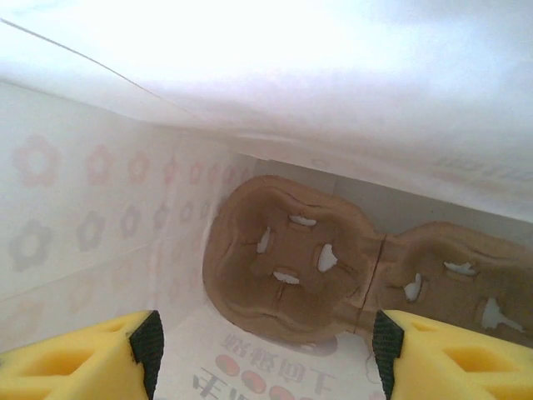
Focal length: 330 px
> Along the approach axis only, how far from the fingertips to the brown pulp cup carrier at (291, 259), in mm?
145
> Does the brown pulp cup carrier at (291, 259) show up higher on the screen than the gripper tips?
yes
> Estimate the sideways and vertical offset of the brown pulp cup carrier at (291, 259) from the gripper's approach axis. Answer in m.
right: 0.020 / down: 0.080
